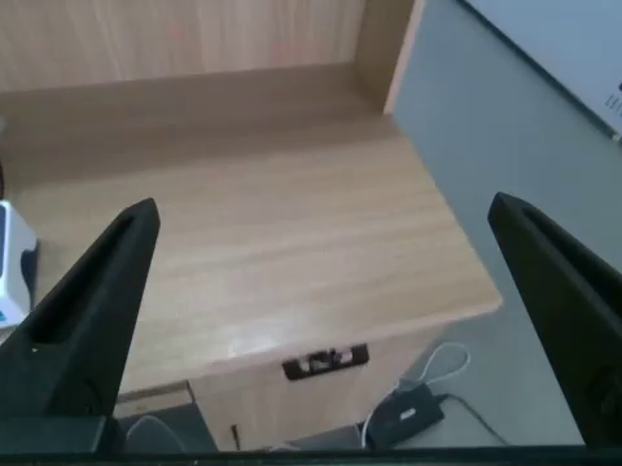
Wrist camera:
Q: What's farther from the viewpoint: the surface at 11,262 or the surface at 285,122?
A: the surface at 285,122
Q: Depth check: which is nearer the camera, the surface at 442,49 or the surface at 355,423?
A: the surface at 355,423
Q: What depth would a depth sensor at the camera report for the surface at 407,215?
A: 55.3 cm
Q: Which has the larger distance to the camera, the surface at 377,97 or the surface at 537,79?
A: the surface at 537,79
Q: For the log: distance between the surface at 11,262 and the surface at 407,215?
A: 44.6 cm
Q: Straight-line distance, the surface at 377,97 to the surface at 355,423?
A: 76.4 cm
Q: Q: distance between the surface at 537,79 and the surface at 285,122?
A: 228.2 cm
